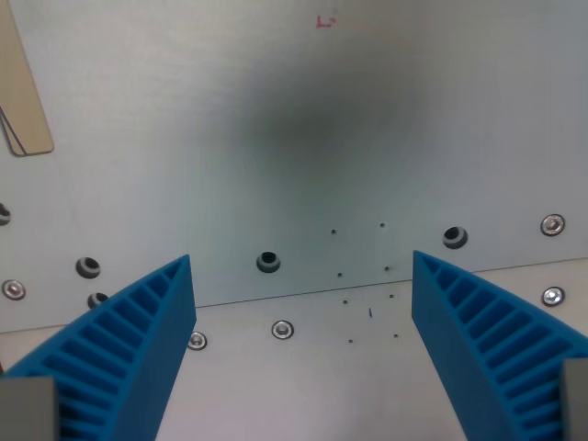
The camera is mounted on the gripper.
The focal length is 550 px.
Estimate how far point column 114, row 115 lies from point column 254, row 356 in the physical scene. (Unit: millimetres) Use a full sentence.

As the crow flies, point column 254, row 356 to point column 114, row 115 is 220 millimetres.

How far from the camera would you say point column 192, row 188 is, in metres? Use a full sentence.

Along the camera's viewing axis, point column 192, row 188 is 0.404 metres out.

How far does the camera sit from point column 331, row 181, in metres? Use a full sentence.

The z-distance from the camera to point column 331, row 181 is 0.403 metres.

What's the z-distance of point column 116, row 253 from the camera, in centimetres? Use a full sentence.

The depth of point column 116, row 253 is 42.5 centimetres.

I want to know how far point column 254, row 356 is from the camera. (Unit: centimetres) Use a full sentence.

Point column 254, row 356 sits 46.2 centimetres from the camera.

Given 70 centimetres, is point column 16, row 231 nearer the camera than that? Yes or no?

Yes.

